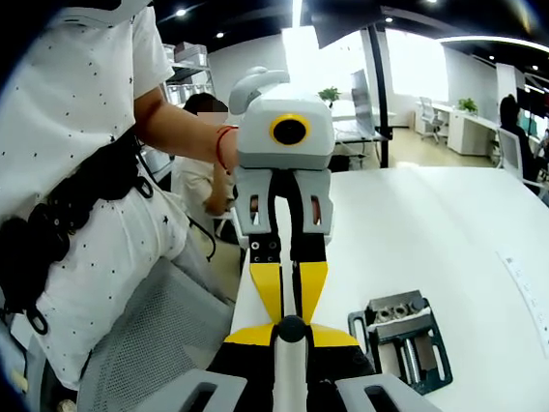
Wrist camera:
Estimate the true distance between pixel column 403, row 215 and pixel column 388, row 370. 366 millimeters
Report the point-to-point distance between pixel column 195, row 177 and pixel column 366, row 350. 927 millimeters
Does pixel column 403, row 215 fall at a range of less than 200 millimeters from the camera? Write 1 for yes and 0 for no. 0
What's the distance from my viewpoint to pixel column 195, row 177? 916 millimeters
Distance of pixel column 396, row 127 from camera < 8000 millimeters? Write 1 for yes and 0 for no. 1
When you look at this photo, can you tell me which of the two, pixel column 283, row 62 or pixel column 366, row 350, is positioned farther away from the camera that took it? pixel column 283, row 62
